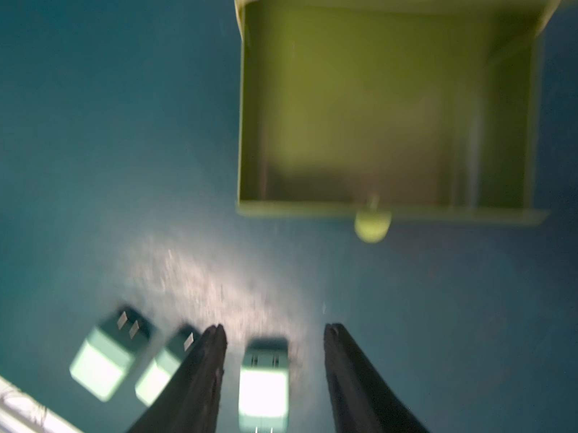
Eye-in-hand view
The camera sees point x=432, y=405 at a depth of 9.1 inches.
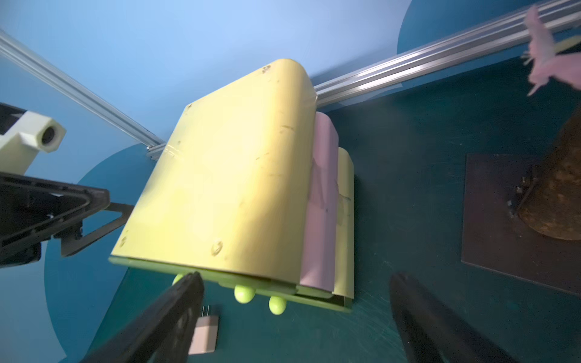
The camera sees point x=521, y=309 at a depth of 7.9 inches.
